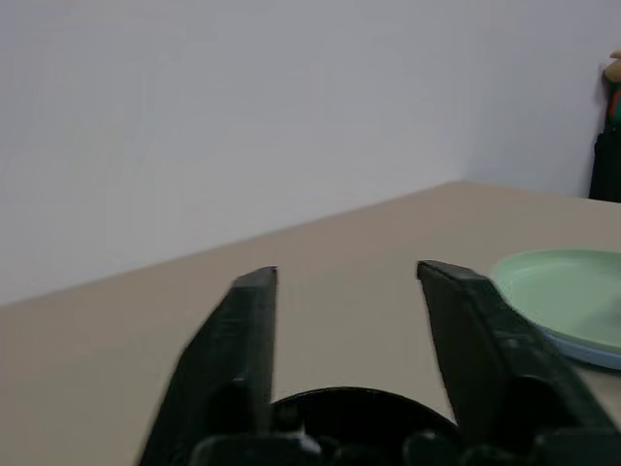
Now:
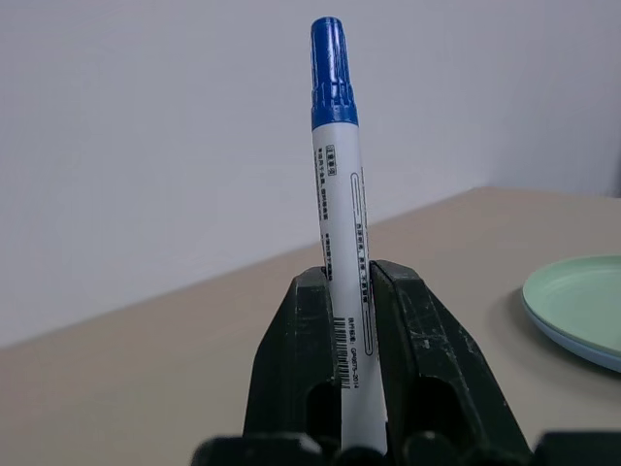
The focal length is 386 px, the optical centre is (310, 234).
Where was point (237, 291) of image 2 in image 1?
[207, 268]
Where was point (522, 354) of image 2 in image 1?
hidden
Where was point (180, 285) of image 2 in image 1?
[149, 260]
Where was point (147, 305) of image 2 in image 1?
[113, 277]
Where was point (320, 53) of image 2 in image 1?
moved
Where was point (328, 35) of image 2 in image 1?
moved
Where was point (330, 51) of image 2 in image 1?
moved
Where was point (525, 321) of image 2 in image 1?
hidden
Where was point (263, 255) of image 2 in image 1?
[236, 234]
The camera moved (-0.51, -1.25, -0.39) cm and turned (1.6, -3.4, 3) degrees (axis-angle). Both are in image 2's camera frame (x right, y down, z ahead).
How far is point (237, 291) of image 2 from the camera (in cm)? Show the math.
Match in image 1: (207, 268)
Lens distortion: small
Corrected for the turn = (207, 268) rotated by (-1.6, 3.4, -3) degrees = (233, 283)
Shift in y = 283 - 291 = -8 px, too small to triangulate
Depth ≈ 51.4 cm
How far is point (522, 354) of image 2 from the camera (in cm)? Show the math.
Match in image 1: hidden, so can't triangulate
Depth ≈ 31.9 cm
